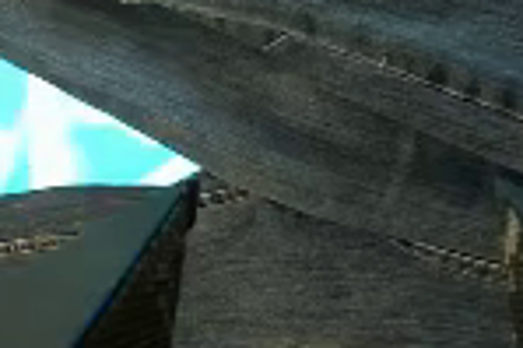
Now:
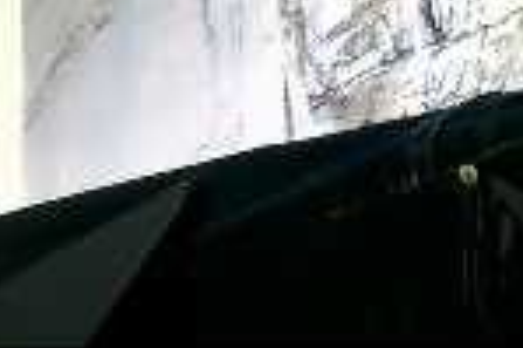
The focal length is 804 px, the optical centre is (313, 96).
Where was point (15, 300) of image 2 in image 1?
on the gripper
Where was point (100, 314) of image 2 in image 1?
on the gripper
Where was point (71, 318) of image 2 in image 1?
on the gripper
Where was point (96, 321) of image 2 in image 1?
on the gripper
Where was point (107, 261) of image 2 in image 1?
on the gripper
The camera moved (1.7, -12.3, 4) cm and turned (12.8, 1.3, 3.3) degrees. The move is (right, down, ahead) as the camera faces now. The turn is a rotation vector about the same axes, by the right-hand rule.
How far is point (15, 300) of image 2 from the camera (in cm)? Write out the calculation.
Same point in image 1: it moves with the camera, so can't triangulate
Depth ~ 12.7 cm
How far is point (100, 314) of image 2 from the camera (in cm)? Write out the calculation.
Same point in image 1: it moves with the camera, so can't triangulate
Depth ~ 12.7 cm
